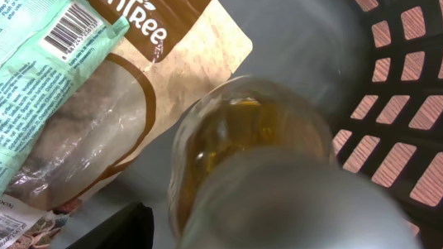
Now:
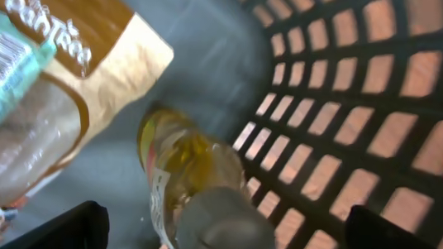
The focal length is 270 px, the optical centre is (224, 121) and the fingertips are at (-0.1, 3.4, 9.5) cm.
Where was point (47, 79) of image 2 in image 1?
[115, 61]
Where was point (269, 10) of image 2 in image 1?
out of view
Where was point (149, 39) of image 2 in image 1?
[227, 26]
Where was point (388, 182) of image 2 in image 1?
out of view
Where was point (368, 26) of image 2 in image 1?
out of view
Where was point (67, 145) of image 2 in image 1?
[128, 143]
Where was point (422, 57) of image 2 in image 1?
out of view
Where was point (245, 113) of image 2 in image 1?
[334, 120]
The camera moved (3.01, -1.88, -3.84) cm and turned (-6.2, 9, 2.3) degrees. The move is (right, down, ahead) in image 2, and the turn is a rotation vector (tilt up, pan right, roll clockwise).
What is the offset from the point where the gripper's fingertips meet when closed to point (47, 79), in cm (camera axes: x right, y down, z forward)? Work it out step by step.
Match in image 1: (115, 61)
Lens distortion: small
Without the rotation = (115, 61) rotated by (6.2, -9, -2.3) degrees = (54, 29)
Parallax in y = 29 − 79 = -50 px
Pixels from centre = 29 − 121 = -92 px
Depth = (focal length × move down − pixels from centre × move ahead) ÷ parallax = (270 × (-1.88) − (-92) × (-3.84)) ÷ (-50) = (-507.6 − 353.28) ÷ (-50) = -860.88 ÷ (-50) = 17.2 cm
Right of the camera = (x − centre x) × depth ÷ focal length = (47 − 224) × 17.2 ÷ 270 = -11.3 cm
Down from the camera = (y − centre y) × depth ÷ focal length = (79 − 121) × 17.2 ÷ 270 = -2.7 cm
From the fingertips = (right, down, depth) − fingertips = (-11.3, -2.7, 17.2) − (-0.1, 3.4, 9.5) = (-11.2, -6.1, 7.7) cm
Would the fingertips close on that exact spot? no
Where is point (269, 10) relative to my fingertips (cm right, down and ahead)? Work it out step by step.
Match in image 1: out of view, so can't triangulate
Depth ≈ 21.0 cm
Right of the camera = (x − centre x) × depth ÷ focal length = (269 − 224) × 21.0 ÷ 270 = 3.5 cm
Down from the camera = (y − centre y) × depth ÷ focal length = (10 − 121) × 21.0 ÷ 270 = -8.6 cm
From the fingertips = (right, down, depth) − fingertips = (3.5, -8.6, 21.0) − (-0.1, 3.4, 9.5) = (3.6, -12.0, 11.5) cm
Would the fingertips close on that exact spot? no
